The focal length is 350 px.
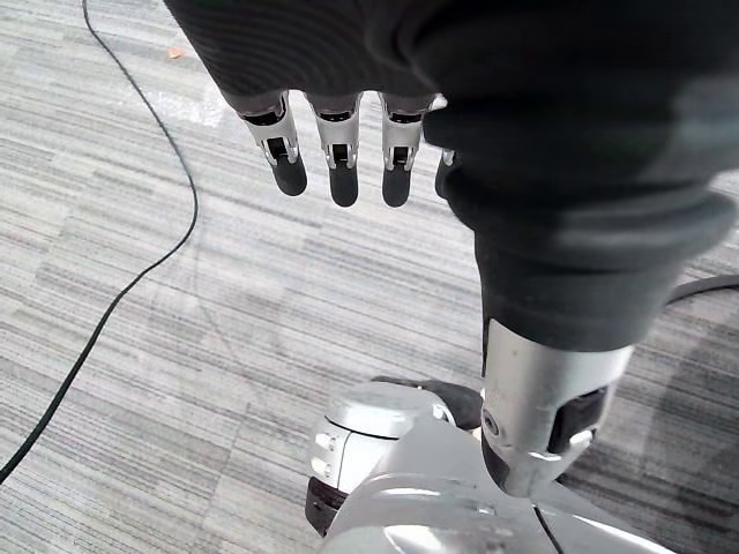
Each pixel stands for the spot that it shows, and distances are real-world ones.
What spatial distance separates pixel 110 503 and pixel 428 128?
0.733 meters

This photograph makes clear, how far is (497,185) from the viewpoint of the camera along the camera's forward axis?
0.204ft

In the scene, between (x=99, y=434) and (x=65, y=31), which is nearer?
(x=99, y=434)

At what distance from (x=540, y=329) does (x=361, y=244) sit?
0.560 meters

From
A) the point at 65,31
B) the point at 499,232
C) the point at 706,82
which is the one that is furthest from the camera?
the point at 65,31

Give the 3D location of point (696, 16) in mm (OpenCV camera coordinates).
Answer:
(36, -31, 39)

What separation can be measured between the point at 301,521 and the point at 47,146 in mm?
879

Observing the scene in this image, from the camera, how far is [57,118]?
2.409 ft

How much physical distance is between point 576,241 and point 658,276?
0.68 inches

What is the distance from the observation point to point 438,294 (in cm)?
59.1

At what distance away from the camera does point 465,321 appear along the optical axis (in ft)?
1.892

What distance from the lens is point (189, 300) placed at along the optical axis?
615 mm

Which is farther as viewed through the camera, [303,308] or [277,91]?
[303,308]

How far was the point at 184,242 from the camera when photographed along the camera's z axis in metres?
0.643

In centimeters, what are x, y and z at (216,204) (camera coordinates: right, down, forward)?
(-30.7, -15.7, 65.9)

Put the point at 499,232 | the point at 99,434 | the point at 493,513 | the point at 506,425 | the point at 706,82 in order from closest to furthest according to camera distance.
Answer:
the point at 706,82, the point at 499,232, the point at 506,425, the point at 493,513, the point at 99,434

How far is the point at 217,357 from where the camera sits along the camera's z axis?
58.7cm

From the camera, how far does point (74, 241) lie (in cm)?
65.9

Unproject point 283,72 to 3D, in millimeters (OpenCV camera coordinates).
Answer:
(-23, -51, 83)

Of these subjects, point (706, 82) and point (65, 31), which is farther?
point (65, 31)

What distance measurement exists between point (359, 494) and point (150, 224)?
658mm

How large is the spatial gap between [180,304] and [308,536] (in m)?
0.427

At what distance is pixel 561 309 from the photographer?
2.65 inches
